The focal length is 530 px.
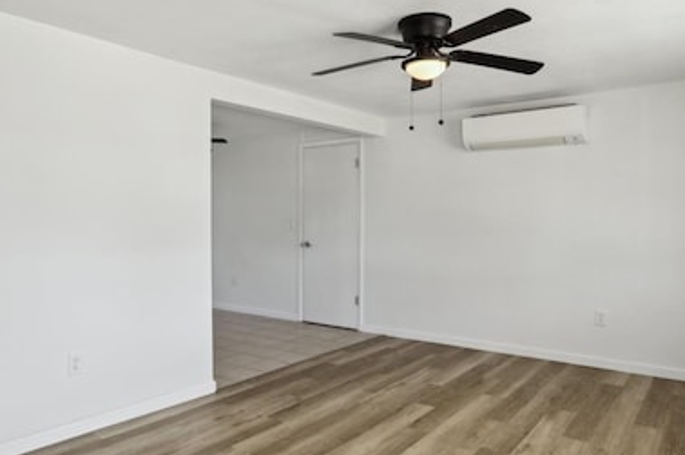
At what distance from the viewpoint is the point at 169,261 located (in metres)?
3.51

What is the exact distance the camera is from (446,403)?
12.0ft

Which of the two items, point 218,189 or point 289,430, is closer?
point 289,430

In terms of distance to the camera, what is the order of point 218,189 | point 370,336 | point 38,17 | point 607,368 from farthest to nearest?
point 218,189
point 370,336
point 607,368
point 38,17

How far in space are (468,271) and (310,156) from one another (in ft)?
7.42

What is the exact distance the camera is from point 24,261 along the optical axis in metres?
2.74

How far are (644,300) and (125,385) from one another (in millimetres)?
3954

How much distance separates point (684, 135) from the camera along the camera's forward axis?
168 inches

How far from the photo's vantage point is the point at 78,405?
118 inches

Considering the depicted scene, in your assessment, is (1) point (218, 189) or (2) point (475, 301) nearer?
(2) point (475, 301)

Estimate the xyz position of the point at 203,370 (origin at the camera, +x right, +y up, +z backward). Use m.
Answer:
(-1.00, -1.03, -3.75)

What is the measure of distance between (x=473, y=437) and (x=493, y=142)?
2.69 metres

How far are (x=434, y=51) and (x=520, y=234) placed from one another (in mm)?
2660

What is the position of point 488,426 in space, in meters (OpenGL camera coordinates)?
(0.87, -1.20, -3.27)

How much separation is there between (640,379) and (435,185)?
2.38 meters

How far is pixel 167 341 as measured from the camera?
3.50m

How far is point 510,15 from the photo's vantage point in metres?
2.25

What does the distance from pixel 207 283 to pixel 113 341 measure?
31.7 inches

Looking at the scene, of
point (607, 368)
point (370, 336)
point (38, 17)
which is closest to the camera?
point (38, 17)

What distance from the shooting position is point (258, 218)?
6.76 m

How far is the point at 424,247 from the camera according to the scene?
5481mm

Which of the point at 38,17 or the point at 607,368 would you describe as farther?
the point at 607,368

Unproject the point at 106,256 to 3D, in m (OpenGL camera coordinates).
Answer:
(-1.44, -0.18, -3.13)
